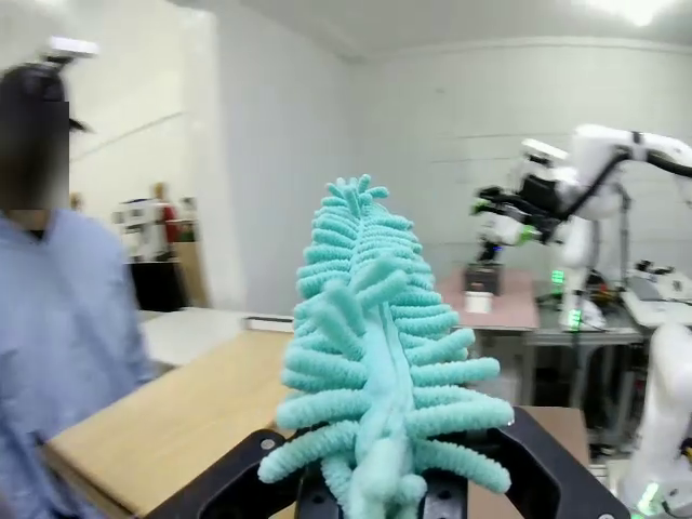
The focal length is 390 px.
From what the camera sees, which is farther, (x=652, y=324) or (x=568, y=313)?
(x=568, y=313)

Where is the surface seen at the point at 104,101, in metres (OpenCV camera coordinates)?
(-2.808, -2.002, 3.429)

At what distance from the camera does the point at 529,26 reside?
2.330 metres

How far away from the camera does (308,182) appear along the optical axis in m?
2.570

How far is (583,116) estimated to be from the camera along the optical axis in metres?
2.577

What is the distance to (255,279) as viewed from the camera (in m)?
2.066

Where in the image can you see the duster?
(378, 358)

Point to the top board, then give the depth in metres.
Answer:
[185, 423], 0.332 metres

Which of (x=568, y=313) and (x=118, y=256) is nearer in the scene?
(x=118, y=256)

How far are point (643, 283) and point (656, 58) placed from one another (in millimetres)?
2069

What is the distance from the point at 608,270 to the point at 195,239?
2.601m

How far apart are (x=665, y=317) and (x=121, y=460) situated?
1.990m

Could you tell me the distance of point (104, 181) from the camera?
370.8 centimetres

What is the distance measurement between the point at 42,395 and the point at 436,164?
123.14 inches

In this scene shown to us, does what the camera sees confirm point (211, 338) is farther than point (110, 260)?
Yes

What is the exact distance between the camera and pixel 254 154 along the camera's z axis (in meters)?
2.024

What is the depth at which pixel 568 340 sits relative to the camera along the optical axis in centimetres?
158.2

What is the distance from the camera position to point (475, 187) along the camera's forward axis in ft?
10.029

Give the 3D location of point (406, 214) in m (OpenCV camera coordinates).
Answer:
(0.448, -0.561, 3.322)
